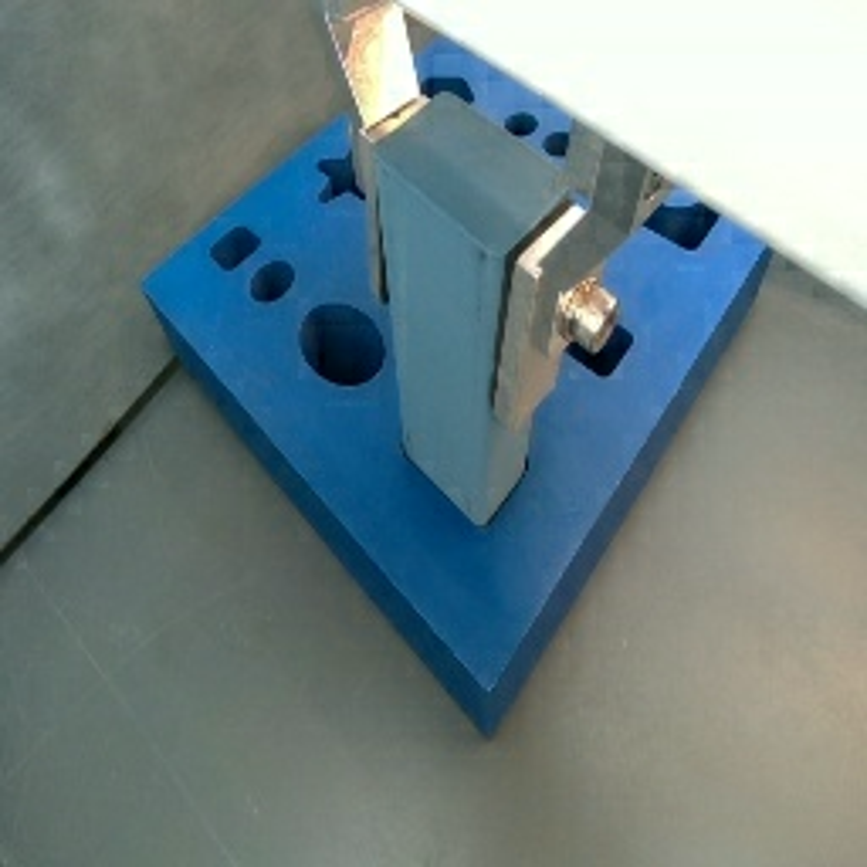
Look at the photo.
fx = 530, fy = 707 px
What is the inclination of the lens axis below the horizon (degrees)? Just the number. 53
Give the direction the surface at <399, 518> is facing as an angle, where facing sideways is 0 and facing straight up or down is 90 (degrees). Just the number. 89
